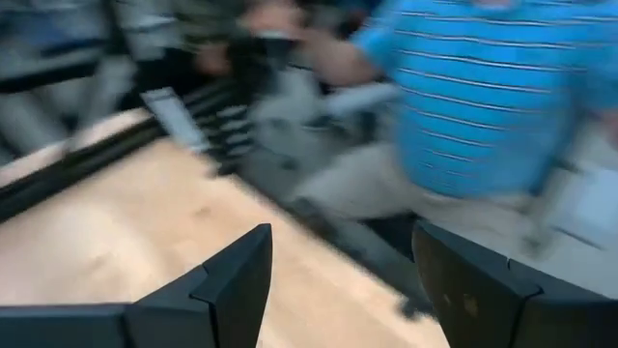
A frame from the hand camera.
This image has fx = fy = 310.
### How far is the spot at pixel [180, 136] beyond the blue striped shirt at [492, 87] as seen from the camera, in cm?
Around 11.8 centimeters

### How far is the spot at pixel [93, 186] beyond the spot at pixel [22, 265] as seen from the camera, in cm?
Around 11.9 centimeters

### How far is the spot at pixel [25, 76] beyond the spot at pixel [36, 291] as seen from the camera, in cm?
Around 40.9 centimeters

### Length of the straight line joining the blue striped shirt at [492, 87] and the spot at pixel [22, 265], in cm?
Around 82.2 centimeters

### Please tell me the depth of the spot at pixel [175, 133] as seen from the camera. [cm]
Around 66.2 centimeters

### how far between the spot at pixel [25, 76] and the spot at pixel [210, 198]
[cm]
Around 74.0 centimeters

